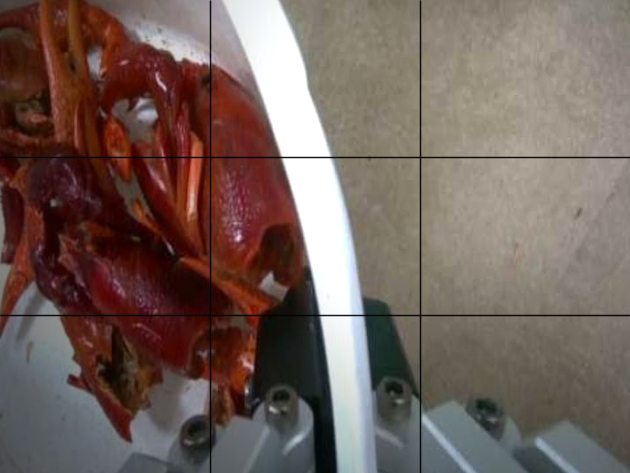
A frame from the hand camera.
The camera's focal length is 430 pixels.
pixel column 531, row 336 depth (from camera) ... 26.9 inches.
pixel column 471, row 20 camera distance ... 26.9 inches.
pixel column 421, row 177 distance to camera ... 28.3 inches.
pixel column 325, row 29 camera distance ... 29.6 inches.
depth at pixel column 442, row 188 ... 27.9 inches.
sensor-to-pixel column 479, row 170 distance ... 27.2 inches.
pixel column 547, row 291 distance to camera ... 26.5 inches.
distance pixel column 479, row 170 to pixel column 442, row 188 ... 2.2 inches.
